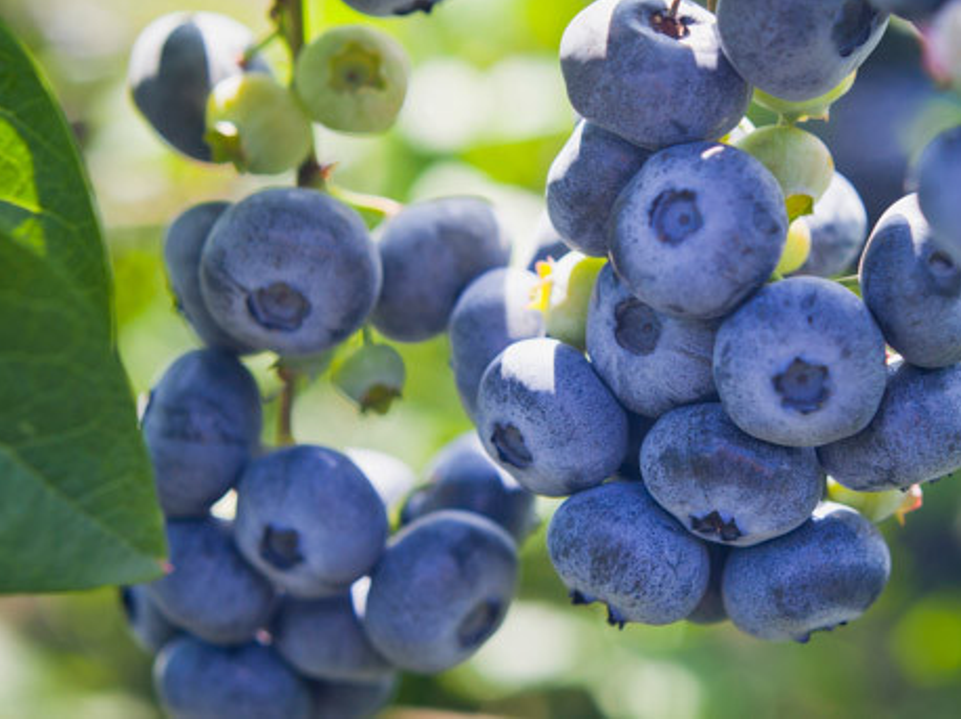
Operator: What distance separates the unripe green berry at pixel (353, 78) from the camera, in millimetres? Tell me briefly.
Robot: 203 millimeters.
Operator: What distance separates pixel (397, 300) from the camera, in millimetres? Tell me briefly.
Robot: 212 millimeters.
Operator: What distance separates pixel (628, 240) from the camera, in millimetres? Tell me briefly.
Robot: 172 millimeters.
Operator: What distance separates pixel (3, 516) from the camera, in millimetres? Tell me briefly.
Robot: 161 millimeters.
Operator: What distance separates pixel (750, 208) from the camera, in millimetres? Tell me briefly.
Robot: 172 millimeters.
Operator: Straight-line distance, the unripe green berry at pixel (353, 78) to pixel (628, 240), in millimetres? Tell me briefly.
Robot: Approximately 45 millimeters.
